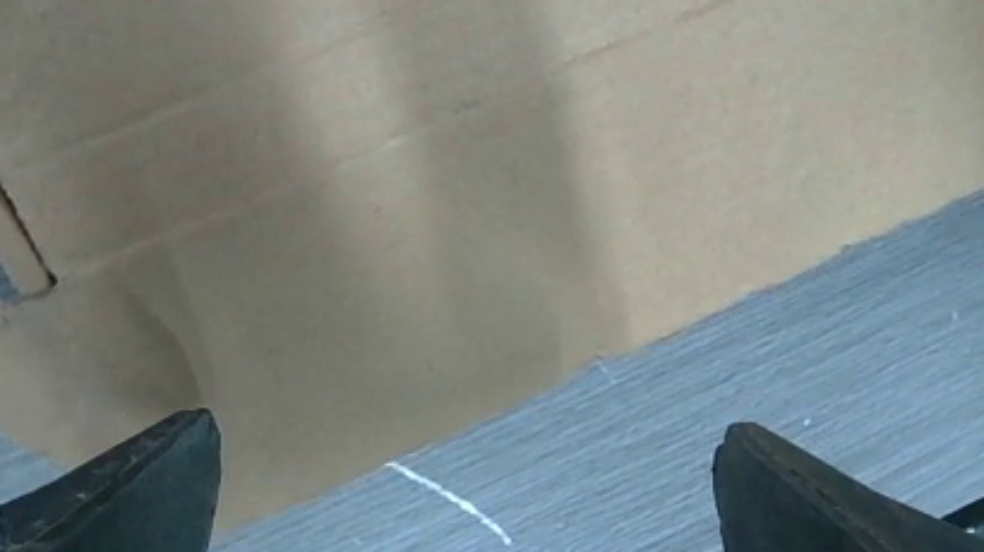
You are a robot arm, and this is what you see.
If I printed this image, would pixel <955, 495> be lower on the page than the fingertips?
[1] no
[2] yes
2
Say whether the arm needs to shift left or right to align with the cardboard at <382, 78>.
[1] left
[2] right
1
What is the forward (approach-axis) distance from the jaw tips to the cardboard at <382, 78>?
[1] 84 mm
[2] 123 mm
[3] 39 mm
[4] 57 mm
3
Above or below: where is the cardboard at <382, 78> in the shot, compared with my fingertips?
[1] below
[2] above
2
